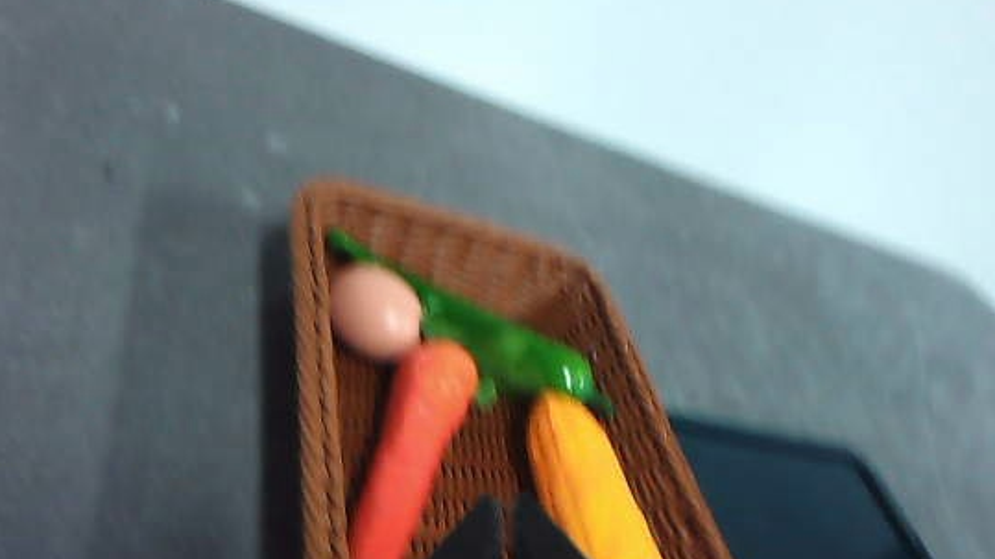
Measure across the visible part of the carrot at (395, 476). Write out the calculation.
Real span ≈ 2.9 cm
Endpoints: (369, 468), (432, 489)
Span in pixels = √((432 − 369)² + (489 − 468)²) = 66 px
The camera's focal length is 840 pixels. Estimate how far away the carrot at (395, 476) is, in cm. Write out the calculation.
Distance = focal length × real span / span in pixels = 840 × 2.9 / 66 = 36.9 cm
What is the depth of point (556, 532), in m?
0.107
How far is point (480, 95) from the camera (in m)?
0.781
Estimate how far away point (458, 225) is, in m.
0.483
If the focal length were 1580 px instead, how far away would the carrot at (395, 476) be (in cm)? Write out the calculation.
Distance = focal length × real span / span in pixels = 1580 × 2.9 / 66 = 69.4 cm
